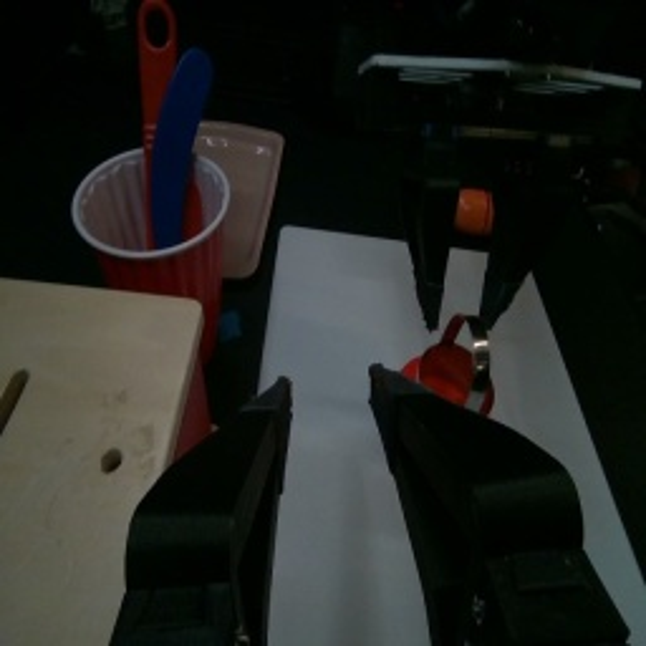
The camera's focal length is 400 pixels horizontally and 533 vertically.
Is the spot at pixel (82, 223) nearer to the point the photo was taken from than the spot at pixel (319, 435)? -> Yes
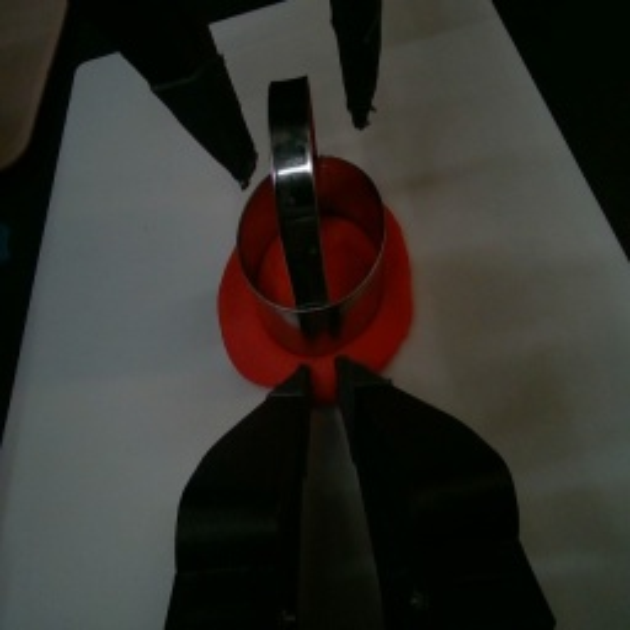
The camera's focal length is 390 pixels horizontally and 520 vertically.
Is the spot at pixel (79, 217) nearer to the point the photo was taken from than the spot at pixel (217, 279)? -> No
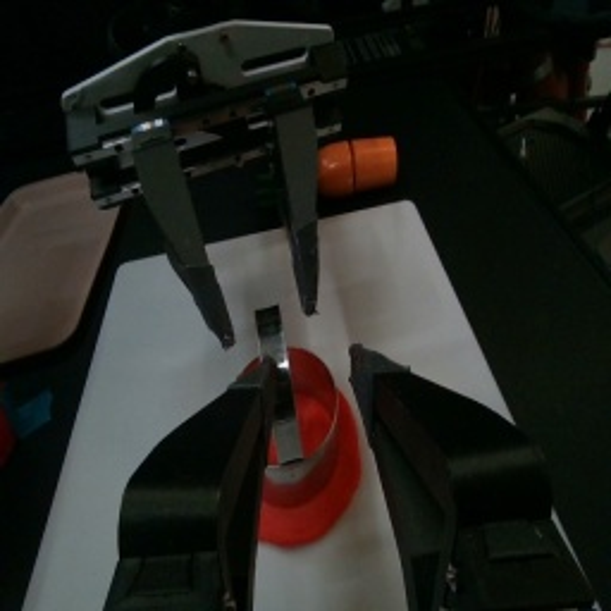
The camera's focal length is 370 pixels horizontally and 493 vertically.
Is the spot at pixel (593, 239) nearer to the point the photo was taken from than the spot at pixel (344, 581)? -> No
